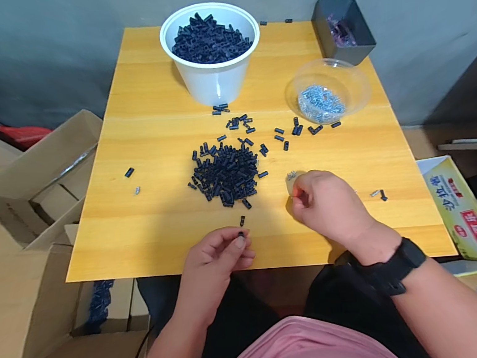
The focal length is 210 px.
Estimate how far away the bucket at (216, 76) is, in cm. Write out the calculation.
Edges: (209, 2), (209, 106)
True span ≈ 20.4 cm
Span in the image = 106 − 2 = 104 px
Distance from the camera = focal length × true span ÷ span in the image = 210 × 20.4 ÷ 104 = 41.2 cm
